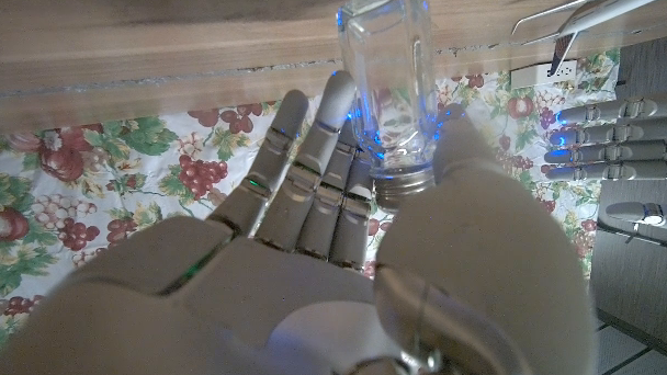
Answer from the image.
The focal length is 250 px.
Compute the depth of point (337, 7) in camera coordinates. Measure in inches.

around 5.9 in

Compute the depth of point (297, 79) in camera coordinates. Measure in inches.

around 13.3 in

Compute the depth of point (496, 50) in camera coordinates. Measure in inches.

around 13.9 in

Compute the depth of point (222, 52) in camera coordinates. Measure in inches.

around 7.7 in

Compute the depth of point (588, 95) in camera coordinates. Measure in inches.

around 27.3 in

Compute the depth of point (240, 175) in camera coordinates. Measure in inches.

around 20.4 in

